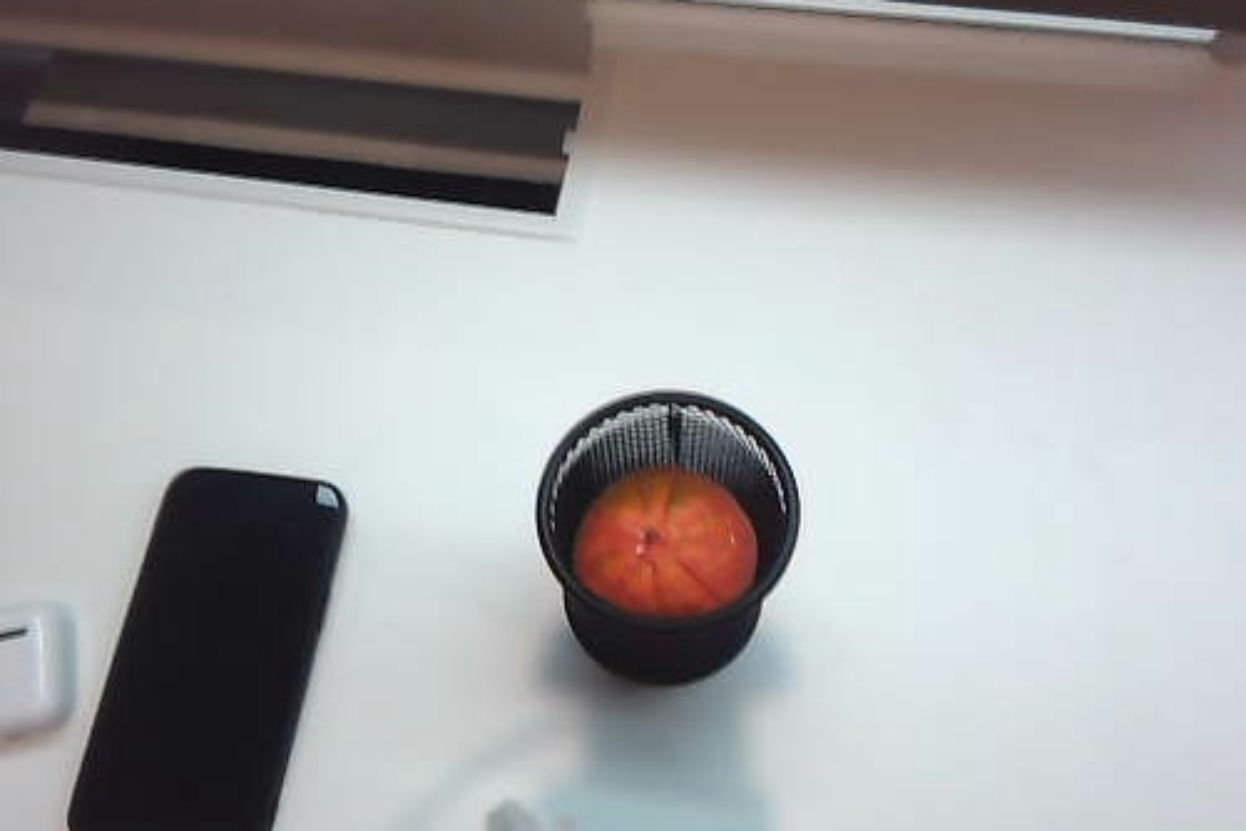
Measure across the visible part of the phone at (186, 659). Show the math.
True size ≈ 8.4 cm
Opposite edges: (118, 642), (304, 689)
Size in the image = √((304 − 118)² + (689 − 642)²) = 192 px
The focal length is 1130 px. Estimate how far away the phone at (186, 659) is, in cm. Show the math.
Distance from the camera = focal length × true size ÷ size in the image = 1130 × 8.4 ÷ 192 = 49.4 cm
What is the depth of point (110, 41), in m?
0.631
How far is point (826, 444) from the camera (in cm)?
50.5
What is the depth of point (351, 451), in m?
0.521
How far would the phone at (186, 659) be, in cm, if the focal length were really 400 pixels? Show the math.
Distance from the camera = focal length × true size ÷ size in the image = 400 × 8.4 ÷ 192 = 17.5 cm
